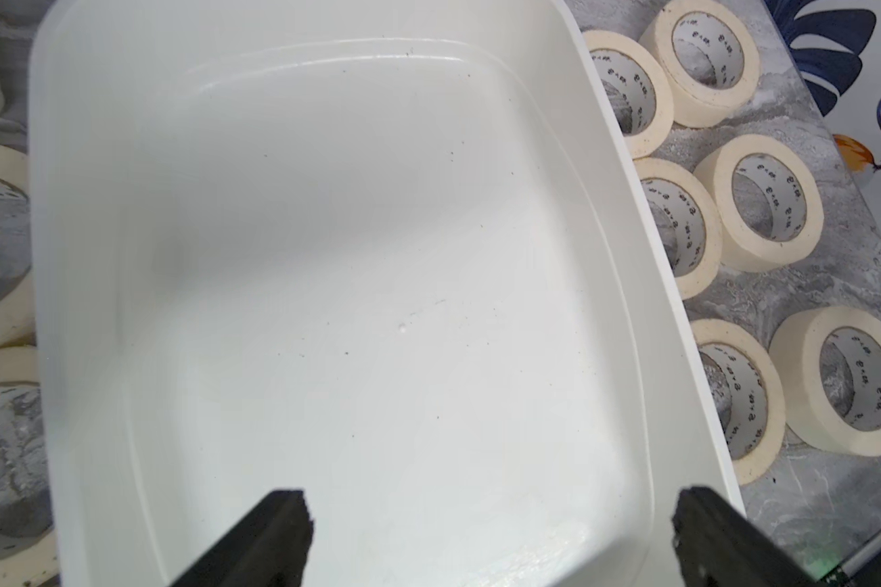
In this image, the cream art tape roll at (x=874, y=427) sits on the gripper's right.
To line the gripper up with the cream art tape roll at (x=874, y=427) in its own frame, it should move 12.8 inches to the right and 8.1 inches down.
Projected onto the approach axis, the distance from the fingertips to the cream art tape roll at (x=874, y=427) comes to 8.7 inches.
